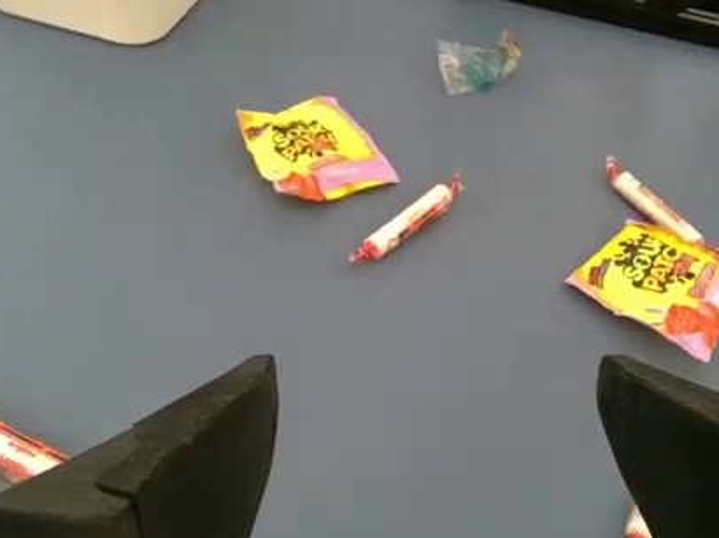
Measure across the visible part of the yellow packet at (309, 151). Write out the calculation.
Physical span ≈ 7.2 cm
Edges: (255, 161), (372, 140)
Apparent span = √((372 − 255)² + (161 − 140)²) = 119 px
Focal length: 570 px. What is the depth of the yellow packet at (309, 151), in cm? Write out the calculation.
Depth = focal length × physical span ÷ apparent span = 570 × 7.2 ÷ 119 = 34.5 cm
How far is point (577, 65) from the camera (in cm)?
43.4
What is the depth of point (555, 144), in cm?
37.4
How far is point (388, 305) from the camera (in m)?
0.281
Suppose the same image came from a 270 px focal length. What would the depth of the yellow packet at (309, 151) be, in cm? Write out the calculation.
Depth = focal length × physical span ÷ apparent span = 270 × 7.2 ÷ 119 = 16.3 cm
